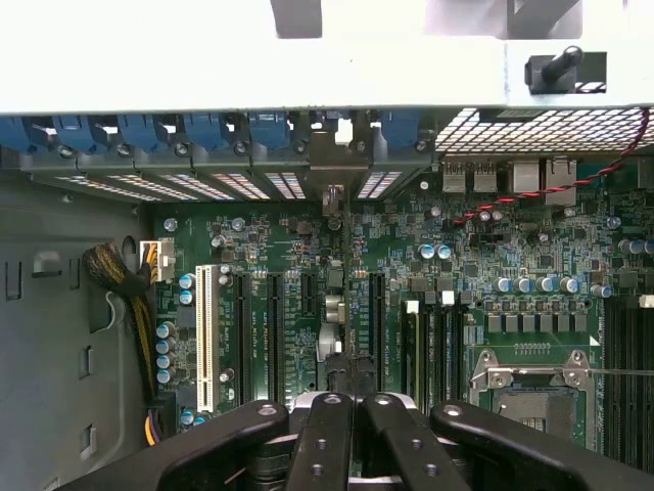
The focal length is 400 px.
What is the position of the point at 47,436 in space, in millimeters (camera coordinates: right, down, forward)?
(-114, 76, 163)

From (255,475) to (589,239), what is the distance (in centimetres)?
24.0

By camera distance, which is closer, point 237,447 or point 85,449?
point 237,447

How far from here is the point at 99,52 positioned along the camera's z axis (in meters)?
0.10

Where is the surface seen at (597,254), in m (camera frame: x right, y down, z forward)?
(0.166, 0.002, 0.244)

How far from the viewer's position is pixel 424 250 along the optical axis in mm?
238

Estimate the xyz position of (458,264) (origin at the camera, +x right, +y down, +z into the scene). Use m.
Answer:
(0.081, 0.008, 0.245)

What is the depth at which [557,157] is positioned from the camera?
8.39 inches

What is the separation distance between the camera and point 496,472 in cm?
9.4

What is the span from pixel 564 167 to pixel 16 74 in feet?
0.77

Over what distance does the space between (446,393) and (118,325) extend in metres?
0.19

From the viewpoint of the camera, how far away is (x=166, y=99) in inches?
3.79

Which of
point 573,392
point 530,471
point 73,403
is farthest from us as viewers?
point 573,392

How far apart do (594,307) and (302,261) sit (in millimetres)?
181

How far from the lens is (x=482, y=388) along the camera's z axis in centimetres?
24.3

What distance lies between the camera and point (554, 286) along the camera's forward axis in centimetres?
24.3

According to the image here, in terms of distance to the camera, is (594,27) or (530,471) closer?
(530,471)

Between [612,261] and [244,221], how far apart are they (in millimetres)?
227

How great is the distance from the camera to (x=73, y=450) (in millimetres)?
179

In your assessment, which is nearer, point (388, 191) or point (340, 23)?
point (388, 191)

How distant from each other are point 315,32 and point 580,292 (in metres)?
0.23

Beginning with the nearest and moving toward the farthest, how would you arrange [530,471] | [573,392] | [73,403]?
[530,471] → [73,403] → [573,392]

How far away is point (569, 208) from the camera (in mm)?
234
